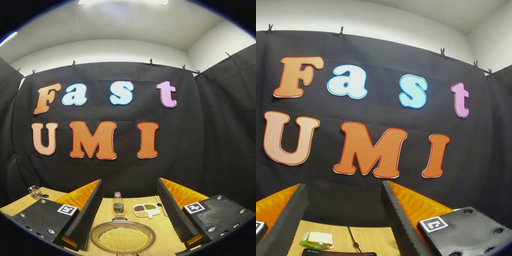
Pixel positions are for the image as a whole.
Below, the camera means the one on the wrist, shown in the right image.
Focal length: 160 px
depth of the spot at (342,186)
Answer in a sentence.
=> The camera is 68.1 cm from the spot at (342,186).
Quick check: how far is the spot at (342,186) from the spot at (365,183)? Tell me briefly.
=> Approximately 10.3 cm.
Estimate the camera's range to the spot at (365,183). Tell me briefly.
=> Roughly 71.0 cm from the viewpoint.
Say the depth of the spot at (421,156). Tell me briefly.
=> 77.2 cm, roughly.
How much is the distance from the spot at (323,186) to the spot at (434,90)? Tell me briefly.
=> ~76.0 cm
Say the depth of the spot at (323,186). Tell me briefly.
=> Close to 65.6 cm.
